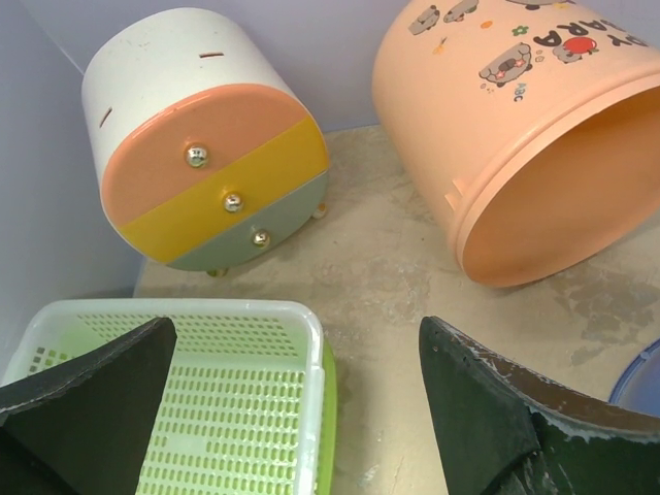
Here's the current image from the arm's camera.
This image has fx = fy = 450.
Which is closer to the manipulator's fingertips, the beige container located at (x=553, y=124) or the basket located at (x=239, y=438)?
beige container
